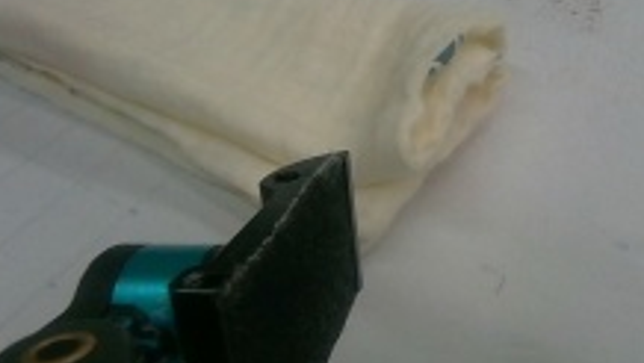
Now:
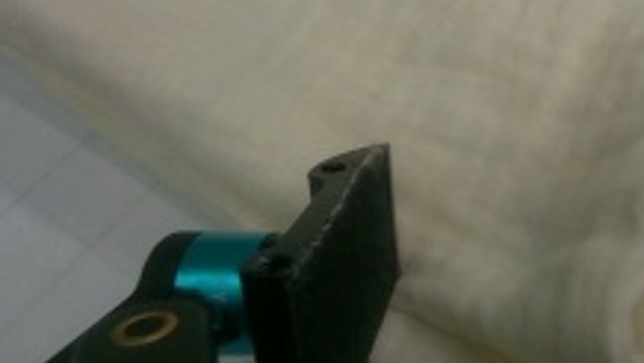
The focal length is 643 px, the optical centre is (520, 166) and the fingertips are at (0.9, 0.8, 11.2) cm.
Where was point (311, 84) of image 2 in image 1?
[214, 60]
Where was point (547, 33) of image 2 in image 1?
[363, 22]
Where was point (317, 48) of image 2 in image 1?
[218, 40]
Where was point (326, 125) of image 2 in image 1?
[224, 81]
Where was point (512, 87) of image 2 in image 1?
[342, 52]
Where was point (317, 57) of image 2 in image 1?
[218, 45]
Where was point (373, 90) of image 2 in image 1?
[253, 60]
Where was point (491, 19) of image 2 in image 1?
[329, 17]
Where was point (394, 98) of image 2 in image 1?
[267, 64]
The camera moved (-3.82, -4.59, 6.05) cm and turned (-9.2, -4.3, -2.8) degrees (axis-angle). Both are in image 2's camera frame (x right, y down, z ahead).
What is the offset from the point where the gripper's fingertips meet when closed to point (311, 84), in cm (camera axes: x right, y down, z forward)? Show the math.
Match in image 1: (214, 60)
Lens distortion: small
With the camera's turn undone = (214, 60) rotated by (9.2, 4.3, 2.8) degrees = (268, -59)
Disparity in y = -59 - 84 = -143 px
Pixels from centre = -59 - 166 = -225 px
Depth = (focal length · move down - pixels from centre · move ahead) / disparity = (643 · (-4.59) - (-225) · 6.05) / (-143) = (-2951.37 - (-1361.25)) / (-143) = -1590.12 / (-143) = 11.1 cm
Right of the camera = (x - centre x) · depth / focal length = (311 - 520) · 11.1 / 643 = -3.6 cm
Down from the camera = (y - centre y) · depth / focal length = (84 - 166) · 11.1 / 643 = -1.4 cm
From the fingertips = (right, down, depth) - fingertips = (-3.6, -1.4, 11.1) - (0.9, 0.8, 11.2) = (-4.5, -2.2, -0.1) cm
If I closed now, would that point be between the fingertips? no
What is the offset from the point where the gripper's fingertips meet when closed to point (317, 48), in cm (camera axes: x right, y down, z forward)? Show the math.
Match in image 1: (218, 40)
Lens distortion: small
With the camera's turn undone = (218, 40) rotated by (9.2, 4.3, 2.8) degrees = (272, -80)
Disparity in y = -80 - 48 = -128 px
Pixels from centre = -80 - 166 = -246 px
Depth = (focal length · move down - pixels from centre · move ahead) / disparity = (643 · (-4.59) - (-246) · 6.05) / (-128) = (-2951.37 - (-1488.3)) / (-128) = -1463.07 / (-128) = 11.4 cm
Right of the camera = (x - centre x) · depth / focal length = (317 - 520) · 11.4 / 643 = -3.6 cm
Down from the camera = (y - centre y) · depth / focal length = (48 - 166) · 11.4 / 643 = -2.1 cm
From the fingertips = (right, down, depth) - fingertips = (-3.6, -2.1, 11.4) - (0.9, 0.8, 11.2) = (-4.5, -2.9, 0.2) cm
If I closed now, would that point be between the fingertips? no
